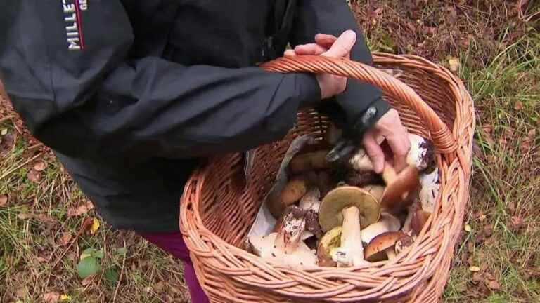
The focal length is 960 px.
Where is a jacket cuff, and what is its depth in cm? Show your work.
Position in the image: (370, 116)
Edge pixels: (354, 131), (387, 101)
Apparent size = sqrt((387 - 354)**2 + (131 - 101)**2) = 45 px
True size ~ 7.6 cm
Distance = focal length * true size / apparent size = 960 * 7.6 / 45 = 162.1 cm
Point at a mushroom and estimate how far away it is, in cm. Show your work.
Position in the image: (350, 219)
Edge pixels: (349, 186), (349, 266)
Apparent size = 266 - 186 = 80 px
True size ~ 13.8 cm
Distance = focal length * true size / apparent size = 960 * 13.8 / 80 = 165.6 cm
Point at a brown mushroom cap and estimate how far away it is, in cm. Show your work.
Position in the image: (345, 201)
Edge pixels: (318, 211), (377, 202)
Apparent size = sqrt((377 - 318)**2 + (211 - 202)**2) = 60 px
True size ~ 10.3 cm
Distance = focal length * true size / apparent size = 960 * 10.3 / 60 = 164.8 cm
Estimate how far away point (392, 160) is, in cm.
167.4
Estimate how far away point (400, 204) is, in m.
1.682
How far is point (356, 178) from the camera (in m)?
1.694
